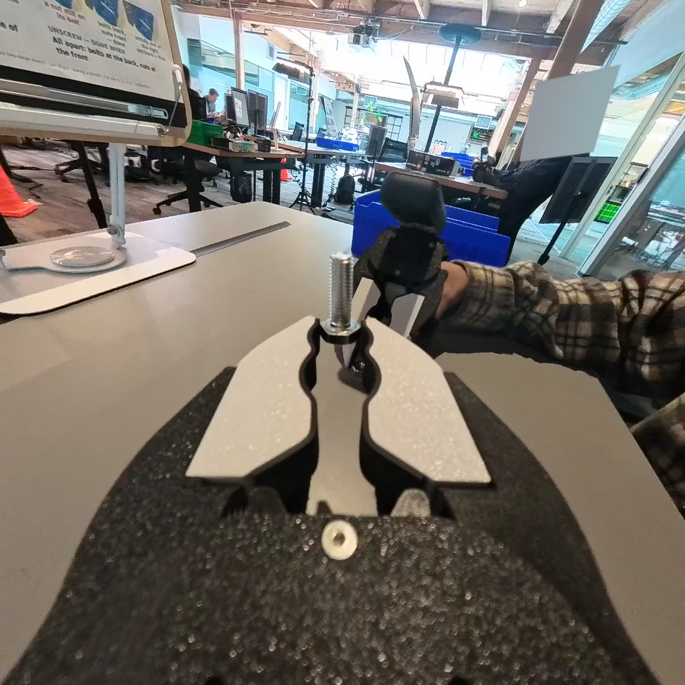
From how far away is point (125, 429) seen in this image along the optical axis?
7.81 inches

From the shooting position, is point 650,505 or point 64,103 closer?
point 650,505

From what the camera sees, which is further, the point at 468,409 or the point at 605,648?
the point at 468,409

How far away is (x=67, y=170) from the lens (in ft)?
10.55

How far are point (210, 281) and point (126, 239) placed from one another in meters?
0.18

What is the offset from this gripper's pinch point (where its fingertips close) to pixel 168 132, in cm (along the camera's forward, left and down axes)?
(23.1, 22.5, -26.3)

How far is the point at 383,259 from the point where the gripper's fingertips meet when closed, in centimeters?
16.9

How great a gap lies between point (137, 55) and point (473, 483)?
0.50 meters

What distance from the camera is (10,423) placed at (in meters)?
0.19

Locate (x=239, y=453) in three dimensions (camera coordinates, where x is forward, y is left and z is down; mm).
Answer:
(67, 24, 26)

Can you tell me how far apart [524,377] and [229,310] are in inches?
13.94

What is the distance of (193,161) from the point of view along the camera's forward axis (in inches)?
85.29

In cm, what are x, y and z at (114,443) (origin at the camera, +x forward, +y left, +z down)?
(19.0, 15.0, 6.6)

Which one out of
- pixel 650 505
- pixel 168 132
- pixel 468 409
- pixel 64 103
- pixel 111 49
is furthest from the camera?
pixel 168 132

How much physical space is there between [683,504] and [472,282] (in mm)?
270

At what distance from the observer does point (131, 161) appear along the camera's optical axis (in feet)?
12.95

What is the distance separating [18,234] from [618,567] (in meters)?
3.15

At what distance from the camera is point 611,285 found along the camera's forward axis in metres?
0.38

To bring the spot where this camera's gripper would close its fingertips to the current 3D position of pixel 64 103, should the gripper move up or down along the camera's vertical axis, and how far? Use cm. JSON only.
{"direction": "up", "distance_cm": 21.7}

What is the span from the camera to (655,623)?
0.523ft

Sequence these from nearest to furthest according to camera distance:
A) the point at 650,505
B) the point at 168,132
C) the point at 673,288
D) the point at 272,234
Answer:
the point at 650,505 → the point at 673,288 → the point at 168,132 → the point at 272,234

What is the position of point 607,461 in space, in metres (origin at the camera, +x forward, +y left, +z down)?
(0.250, -0.230, 0.103)

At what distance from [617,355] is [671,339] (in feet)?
0.15

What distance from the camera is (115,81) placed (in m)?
0.30

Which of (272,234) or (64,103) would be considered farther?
(272,234)

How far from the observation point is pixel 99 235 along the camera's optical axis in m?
0.44

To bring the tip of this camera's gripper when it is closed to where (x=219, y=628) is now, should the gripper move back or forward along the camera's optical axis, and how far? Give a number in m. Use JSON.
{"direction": "back", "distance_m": 0.104}
